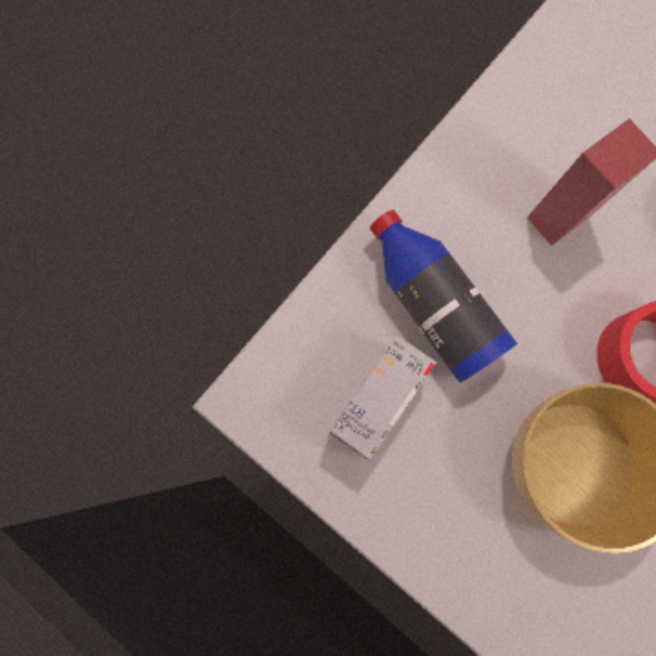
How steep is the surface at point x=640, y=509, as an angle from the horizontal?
76°

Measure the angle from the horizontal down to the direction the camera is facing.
78°

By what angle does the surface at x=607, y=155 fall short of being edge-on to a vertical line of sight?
90°

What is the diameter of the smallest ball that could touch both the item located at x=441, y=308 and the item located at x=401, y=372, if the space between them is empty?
13 mm

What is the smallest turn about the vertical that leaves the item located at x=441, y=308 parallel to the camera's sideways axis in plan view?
56°

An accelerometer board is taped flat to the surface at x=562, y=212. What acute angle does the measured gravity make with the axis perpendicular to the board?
90°

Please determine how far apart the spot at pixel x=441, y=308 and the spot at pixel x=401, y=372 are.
68 mm

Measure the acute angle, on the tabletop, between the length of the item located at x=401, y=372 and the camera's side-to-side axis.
55°

